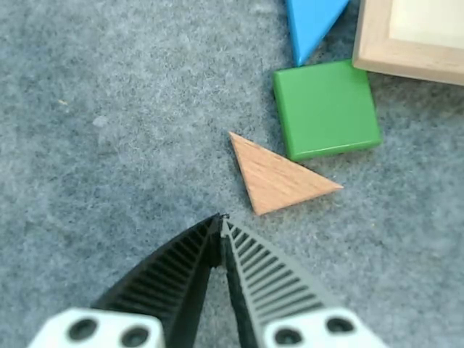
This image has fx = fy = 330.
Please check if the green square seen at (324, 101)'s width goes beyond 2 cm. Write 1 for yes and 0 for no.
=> 1
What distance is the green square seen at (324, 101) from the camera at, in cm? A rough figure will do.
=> The camera is 13 cm from the green square seen at (324, 101).
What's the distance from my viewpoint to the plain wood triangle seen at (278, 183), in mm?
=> I'd say 126 mm.
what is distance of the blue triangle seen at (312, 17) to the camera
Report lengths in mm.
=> Roughly 129 mm from the viewpoint.
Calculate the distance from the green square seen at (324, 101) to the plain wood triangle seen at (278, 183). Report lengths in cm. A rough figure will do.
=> Just about 4 cm.
